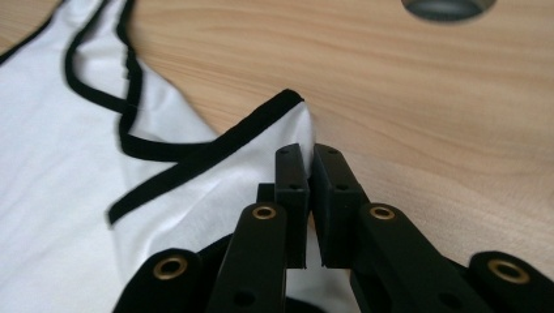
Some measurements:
Q1. Is pixel x=264, y=219 more in the foreground than the strap at pixel x=261, y=123?
A1. Yes

Q2. Taking 9.6 centimeters as the threshold, is pixel x=371, y=80 beyond it from the camera?
A2. Yes

Q3. How much is the distance from pixel x=174, y=254 to the strap at pixel x=261, y=123? No need to be exact.
A3. Roughly 9 centimeters

Q4. Tell me the distance between the camera and pixel x=511, y=161. No need to be exact.
A4. Roughly 12 centimeters

Q5. Depth of pixel x=174, y=254 from the viewer? No need to be exact.
A5. Roughly 6 centimeters

